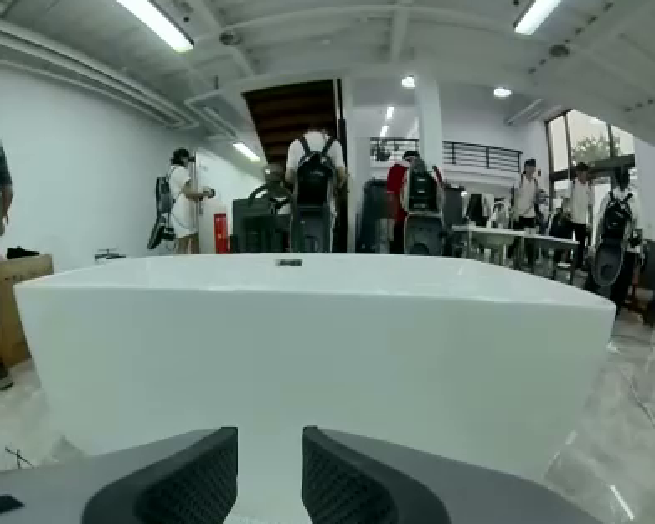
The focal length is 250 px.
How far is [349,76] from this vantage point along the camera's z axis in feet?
9.14

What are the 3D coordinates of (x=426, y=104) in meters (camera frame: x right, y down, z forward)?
(1.131, -1.754, 2.667)

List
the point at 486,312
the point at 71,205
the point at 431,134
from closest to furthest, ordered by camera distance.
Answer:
the point at 486,312, the point at 71,205, the point at 431,134

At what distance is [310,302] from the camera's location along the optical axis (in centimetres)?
30.9

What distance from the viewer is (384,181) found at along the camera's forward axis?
293.8 centimetres

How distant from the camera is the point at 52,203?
154.3cm

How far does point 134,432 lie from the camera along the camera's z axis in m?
0.38

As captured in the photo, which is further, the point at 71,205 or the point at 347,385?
the point at 71,205

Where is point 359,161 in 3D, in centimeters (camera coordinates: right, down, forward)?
(42.3, -128.1, 325.1)

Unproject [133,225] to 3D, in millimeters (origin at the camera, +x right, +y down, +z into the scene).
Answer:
(-2370, -542, 2618)

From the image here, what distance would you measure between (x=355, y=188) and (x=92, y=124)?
312.0 cm

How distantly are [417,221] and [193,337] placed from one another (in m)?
1.74

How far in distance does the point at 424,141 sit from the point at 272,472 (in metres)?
3.08

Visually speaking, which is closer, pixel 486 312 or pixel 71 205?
pixel 486 312

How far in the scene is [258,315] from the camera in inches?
12.46

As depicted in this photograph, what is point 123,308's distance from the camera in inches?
13.04

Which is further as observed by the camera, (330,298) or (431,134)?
(431,134)

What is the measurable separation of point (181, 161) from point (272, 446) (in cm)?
307.9

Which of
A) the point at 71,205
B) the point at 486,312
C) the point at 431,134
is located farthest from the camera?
the point at 431,134

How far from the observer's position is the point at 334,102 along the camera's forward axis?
330.3 cm

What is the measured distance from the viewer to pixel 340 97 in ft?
10.51

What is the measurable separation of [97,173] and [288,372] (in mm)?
3198

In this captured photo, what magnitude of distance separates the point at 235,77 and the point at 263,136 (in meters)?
1.03
